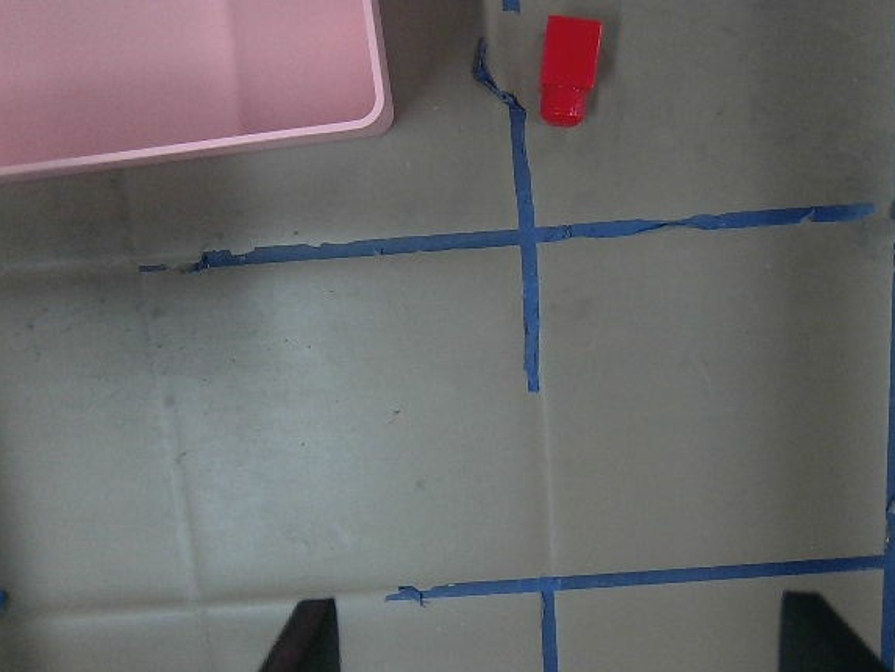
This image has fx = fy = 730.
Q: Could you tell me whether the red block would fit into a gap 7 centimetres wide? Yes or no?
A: Yes.
